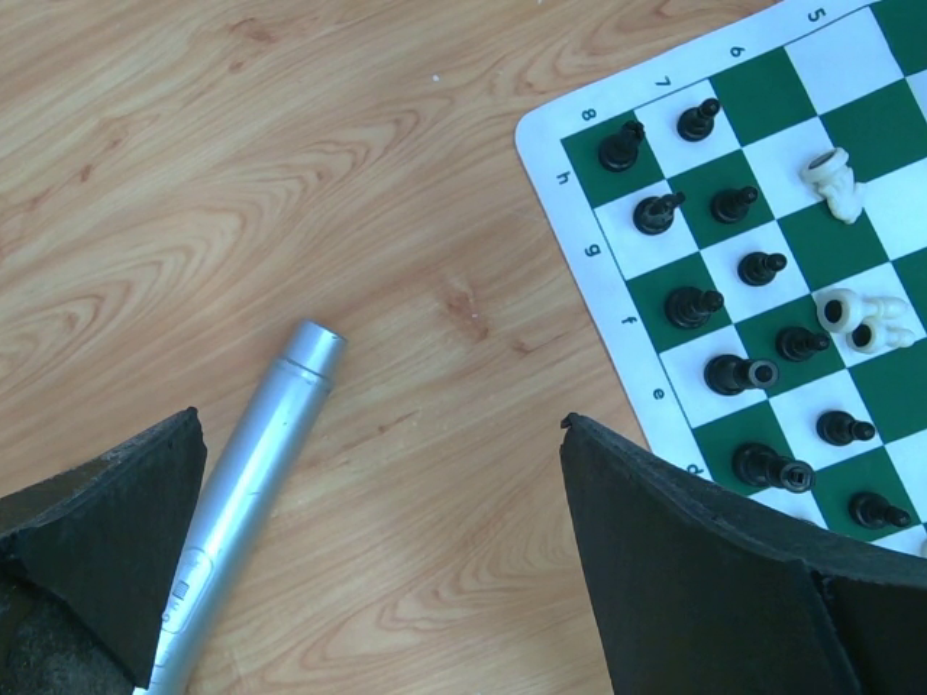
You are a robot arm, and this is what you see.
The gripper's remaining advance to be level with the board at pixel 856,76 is 19.9cm.
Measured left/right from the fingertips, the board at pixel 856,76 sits 21.7cm right.
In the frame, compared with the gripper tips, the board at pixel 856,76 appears higher.
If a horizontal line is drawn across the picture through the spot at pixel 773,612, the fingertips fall above it.
